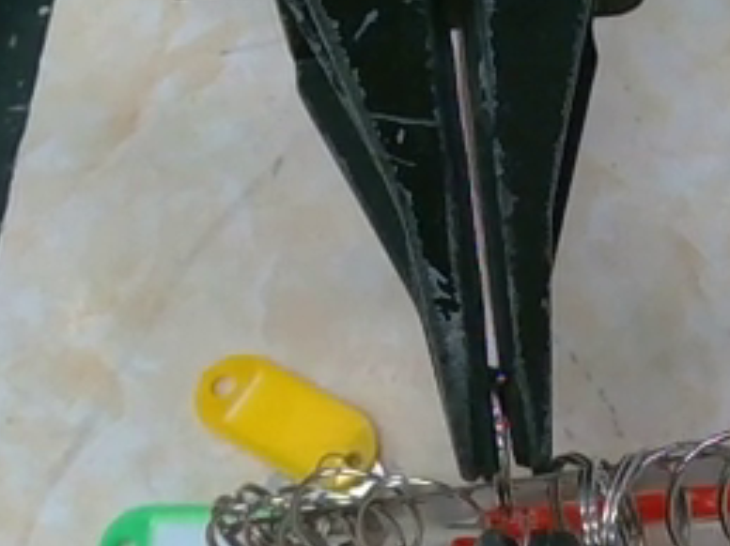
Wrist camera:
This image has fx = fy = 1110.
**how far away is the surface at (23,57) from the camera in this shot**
359 mm, roughly.

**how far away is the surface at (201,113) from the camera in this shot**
319 mm, roughly.

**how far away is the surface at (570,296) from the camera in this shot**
278 mm, roughly.

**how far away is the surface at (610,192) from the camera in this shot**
291 mm, roughly.

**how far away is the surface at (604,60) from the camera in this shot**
311 mm, roughly.

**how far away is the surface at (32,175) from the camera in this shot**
317 mm, roughly.

